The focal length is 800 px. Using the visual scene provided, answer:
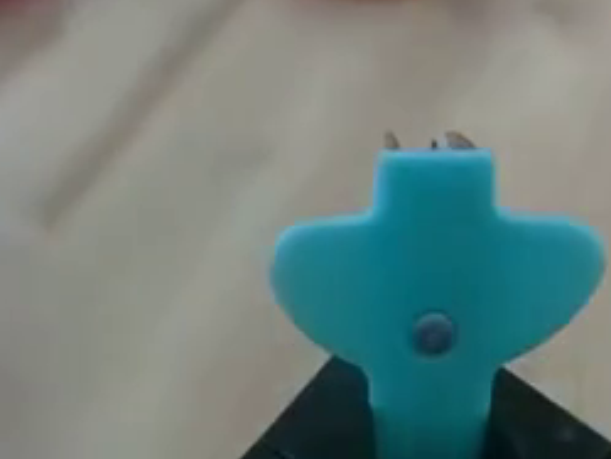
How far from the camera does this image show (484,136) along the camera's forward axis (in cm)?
23.2

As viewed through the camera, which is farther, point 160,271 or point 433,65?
point 433,65

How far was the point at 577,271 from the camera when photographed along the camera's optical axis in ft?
0.278

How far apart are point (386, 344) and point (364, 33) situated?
0.189 meters

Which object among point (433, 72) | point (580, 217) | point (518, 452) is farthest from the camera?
point (433, 72)

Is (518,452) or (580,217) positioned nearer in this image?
(518,452)

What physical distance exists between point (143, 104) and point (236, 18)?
0.158 feet

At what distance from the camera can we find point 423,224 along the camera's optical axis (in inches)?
3.33

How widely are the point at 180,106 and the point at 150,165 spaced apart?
0.024 m

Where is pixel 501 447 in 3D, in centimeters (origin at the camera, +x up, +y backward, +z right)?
(-2.1, -7.6, 1.9)

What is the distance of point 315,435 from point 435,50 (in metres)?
0.197

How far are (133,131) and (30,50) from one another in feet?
0.152

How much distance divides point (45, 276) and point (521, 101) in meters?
0.147

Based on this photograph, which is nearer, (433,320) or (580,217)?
(433,320)

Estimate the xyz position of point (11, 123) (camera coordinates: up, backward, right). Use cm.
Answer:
(2.9, -22.2, -8.1)

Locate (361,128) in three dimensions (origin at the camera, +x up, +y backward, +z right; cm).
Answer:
(2.9, -23.0, 1.7)

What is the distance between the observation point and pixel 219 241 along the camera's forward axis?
20.2cm

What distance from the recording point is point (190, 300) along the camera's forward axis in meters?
0.190

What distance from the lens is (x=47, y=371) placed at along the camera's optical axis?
0.177m

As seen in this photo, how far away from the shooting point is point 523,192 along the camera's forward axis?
0.717 ft

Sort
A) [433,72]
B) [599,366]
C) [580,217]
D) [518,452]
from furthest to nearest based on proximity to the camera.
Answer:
1. [433,72]
2. [580,217]
3. [599,366]
4. [518,452]

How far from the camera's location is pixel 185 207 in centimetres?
20.8

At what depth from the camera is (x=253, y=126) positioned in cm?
22.7
